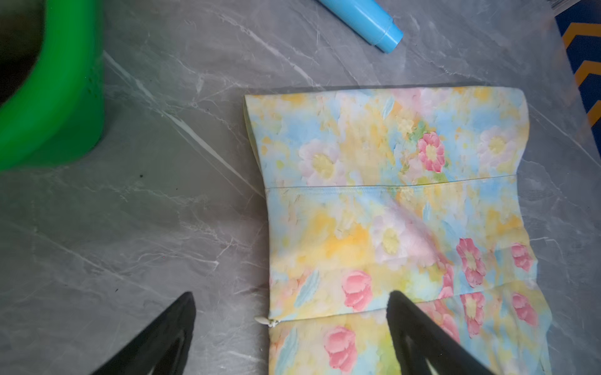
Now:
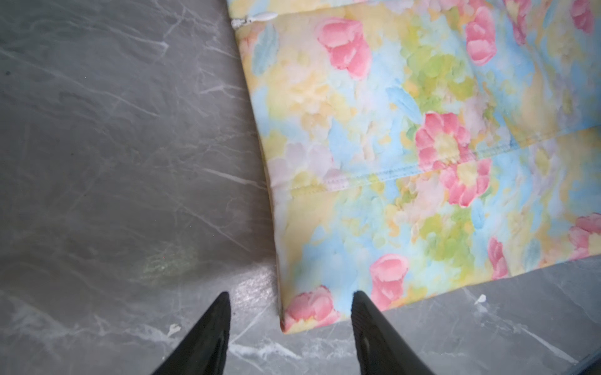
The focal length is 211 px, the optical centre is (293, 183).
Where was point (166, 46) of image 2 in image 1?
[217, 263]
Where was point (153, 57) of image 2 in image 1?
[208, 271]
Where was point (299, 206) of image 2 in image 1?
out of view
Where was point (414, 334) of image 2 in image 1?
out of view
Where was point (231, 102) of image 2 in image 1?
[254, 298]
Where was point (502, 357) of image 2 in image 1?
out of view
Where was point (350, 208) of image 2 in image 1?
out of view
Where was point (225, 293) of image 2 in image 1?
on the gripper
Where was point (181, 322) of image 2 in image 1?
out of view
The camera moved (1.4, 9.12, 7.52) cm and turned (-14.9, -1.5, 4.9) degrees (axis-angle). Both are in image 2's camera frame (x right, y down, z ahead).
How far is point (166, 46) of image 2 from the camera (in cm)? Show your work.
Same point in image 1: (217, 263)
Lens distortion: small, but non-square pixels can throw off triangulation
Depth by eye ≈ 11.6 cm
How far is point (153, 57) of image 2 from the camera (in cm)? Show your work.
Same point in image 1: (208, 271)
Lens distortion: small, but non-square pixels can throw off triangulation
Depth by eye ≈ 11.5 cm
